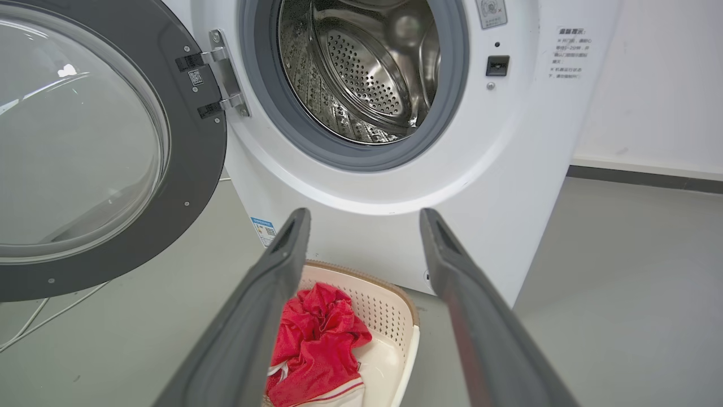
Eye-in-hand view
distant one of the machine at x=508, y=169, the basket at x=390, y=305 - The basket
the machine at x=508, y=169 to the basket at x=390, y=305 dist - 30 cm
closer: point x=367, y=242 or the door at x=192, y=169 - The door at x=192, y=169
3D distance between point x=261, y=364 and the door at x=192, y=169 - 47 cm
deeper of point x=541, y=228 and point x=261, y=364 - Point x=541, y=228
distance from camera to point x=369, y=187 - 50 cm
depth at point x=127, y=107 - 37 cm
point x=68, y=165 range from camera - 36 cm
